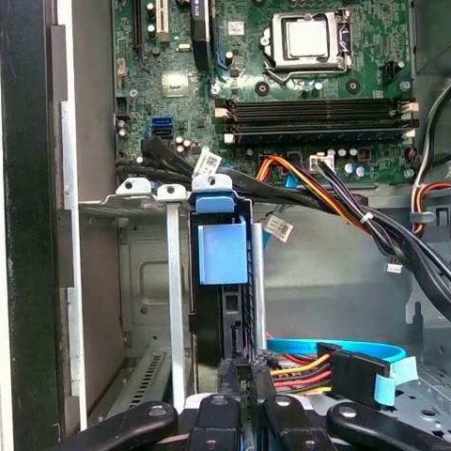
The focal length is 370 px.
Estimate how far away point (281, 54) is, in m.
0.300
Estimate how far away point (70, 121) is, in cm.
15.2
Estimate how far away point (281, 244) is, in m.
0.322
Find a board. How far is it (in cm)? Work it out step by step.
Position in the image: (381, 21)
Edge pixels: (116, 87), (412, 87)
Apparent size = 412 - 116 = 296 px
Real size ≈ 24.3 cm
Depth = focal length × real size / apparent size = 370 × 24.3 / 296 = 30.4 cm
